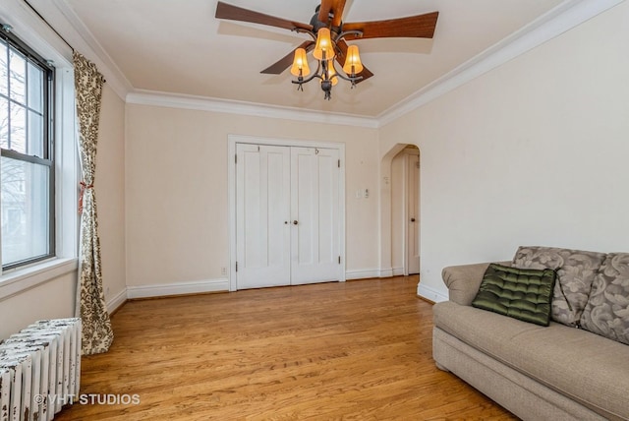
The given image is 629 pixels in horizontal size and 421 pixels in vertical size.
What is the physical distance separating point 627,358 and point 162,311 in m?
3.89

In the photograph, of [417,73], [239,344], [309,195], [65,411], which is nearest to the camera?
[65,411]

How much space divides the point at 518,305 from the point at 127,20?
362cm

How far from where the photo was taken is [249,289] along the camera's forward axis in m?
4.29

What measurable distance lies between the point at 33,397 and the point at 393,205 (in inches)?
183

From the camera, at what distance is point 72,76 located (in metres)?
2.48

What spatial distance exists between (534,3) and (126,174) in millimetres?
4520

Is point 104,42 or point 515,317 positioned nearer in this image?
point 515,317

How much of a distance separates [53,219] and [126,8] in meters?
1.81

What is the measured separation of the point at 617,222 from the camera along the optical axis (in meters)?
1.96

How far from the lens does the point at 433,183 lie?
12.1 ft

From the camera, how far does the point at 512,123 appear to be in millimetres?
2668

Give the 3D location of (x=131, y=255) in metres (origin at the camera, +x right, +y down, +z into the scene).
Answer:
(-2.42, 0.59, 3.81)

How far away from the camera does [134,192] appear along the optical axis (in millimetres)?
3805

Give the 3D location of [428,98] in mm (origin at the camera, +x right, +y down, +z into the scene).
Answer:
(1463, -1425, 3680)

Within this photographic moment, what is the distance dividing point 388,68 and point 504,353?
2787mm

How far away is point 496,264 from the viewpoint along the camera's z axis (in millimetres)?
2291

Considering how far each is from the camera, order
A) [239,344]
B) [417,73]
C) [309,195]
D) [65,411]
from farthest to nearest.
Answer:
[309,195], [417,73], [239,344], [65,411]

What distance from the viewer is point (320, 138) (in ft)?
15.1

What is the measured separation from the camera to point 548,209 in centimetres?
238

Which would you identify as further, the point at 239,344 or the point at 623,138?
the point at 239,344

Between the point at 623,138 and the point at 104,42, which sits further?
the point at 104,42

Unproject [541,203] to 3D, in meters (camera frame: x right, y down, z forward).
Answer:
(1.92, -0.06, 2.44)
